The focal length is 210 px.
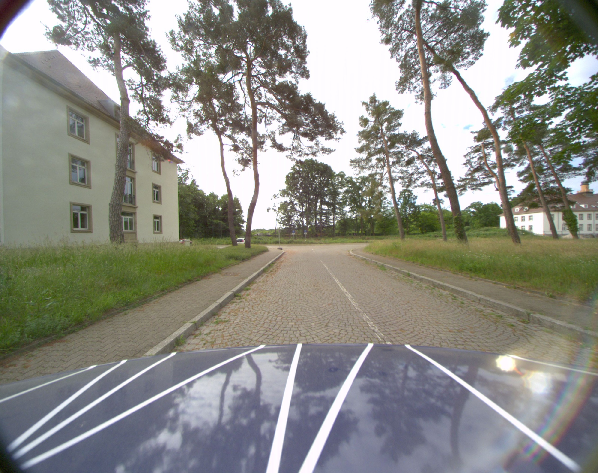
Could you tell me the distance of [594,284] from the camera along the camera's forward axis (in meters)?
4.54

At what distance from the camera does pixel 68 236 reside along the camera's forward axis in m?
15.1

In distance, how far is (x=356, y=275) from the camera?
910 cm

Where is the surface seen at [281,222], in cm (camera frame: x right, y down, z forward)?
(-665, -589, 7485)

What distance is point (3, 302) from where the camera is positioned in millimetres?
3257

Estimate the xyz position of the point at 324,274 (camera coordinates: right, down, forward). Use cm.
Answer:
(110, 161, 954)

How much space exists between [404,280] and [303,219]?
67776 millimetres

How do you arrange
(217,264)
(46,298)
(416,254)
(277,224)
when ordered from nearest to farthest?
(46,298) → (217,264) → (416,254) → (277,224)

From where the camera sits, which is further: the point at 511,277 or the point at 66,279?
the point at 511,277

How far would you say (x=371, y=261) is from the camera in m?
12.8

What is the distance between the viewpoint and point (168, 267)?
7.66 m

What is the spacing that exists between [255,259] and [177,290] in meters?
8.80

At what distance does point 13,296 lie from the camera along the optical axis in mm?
3405

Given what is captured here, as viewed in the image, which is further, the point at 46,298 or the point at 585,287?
the point at 585,287

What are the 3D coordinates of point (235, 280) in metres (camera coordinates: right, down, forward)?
(-2.34, 1.52, 7.61)

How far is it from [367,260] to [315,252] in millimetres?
8229

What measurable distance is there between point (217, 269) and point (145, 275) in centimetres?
306

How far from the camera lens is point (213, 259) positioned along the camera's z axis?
965cm

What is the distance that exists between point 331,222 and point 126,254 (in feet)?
228

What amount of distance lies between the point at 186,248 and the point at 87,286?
4.14 m

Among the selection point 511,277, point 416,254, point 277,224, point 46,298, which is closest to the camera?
point 46,298

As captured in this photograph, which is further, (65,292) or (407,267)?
(407,267)

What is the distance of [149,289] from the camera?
5.39 metres
